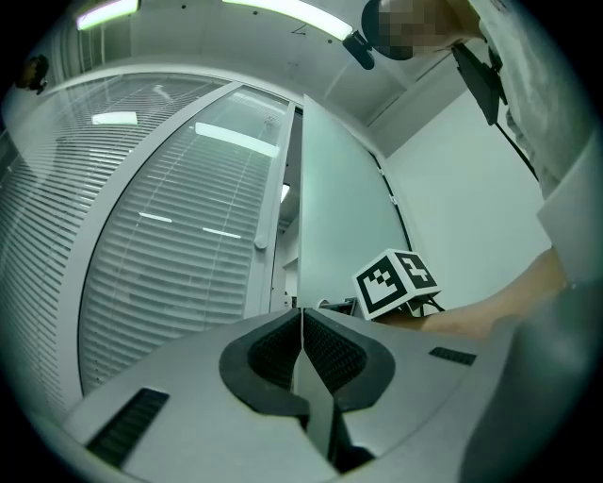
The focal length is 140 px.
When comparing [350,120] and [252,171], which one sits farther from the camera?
[350,120]

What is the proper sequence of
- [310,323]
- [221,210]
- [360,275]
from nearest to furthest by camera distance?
[310,323], [360,275], [221,210]

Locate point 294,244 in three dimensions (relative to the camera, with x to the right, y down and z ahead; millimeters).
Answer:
(-198, 153, 3998)

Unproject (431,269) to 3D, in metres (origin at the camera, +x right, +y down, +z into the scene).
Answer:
(0.954, 0.219, 0.813)

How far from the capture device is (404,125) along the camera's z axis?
1.57m

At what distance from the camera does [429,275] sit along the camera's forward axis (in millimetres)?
144

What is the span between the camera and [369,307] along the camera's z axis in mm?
148

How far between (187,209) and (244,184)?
0.18m

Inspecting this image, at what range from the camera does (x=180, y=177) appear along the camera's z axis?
1.003 ft

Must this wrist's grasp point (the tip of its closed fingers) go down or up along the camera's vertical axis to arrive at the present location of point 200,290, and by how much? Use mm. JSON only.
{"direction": "down", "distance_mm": 52}

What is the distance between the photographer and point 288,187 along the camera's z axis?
8.397 feet

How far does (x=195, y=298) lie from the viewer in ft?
0.79

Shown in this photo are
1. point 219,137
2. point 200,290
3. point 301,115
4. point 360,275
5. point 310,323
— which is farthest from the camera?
point 301,115

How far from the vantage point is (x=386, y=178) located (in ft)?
3.50

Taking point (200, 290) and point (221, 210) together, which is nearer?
point (200, 290)

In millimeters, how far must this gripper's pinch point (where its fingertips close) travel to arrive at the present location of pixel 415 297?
113

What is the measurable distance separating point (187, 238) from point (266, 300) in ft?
0.76

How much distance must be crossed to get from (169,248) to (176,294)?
0.334 ft

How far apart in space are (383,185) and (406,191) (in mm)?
377

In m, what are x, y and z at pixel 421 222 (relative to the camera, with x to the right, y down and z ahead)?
(0.990, -0.142, 0.965)

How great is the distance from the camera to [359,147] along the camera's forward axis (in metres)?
1.11

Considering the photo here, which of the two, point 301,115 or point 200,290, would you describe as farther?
point 301,115

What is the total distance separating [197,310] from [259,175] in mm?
413

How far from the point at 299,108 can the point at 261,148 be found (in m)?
0.80

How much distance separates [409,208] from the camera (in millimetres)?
1060

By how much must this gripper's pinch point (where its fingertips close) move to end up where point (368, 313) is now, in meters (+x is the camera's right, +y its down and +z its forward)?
(0.070, 0.033, 0.035)

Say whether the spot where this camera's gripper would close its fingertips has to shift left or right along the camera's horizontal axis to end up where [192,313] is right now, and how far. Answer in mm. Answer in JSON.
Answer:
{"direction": "left", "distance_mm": 227}
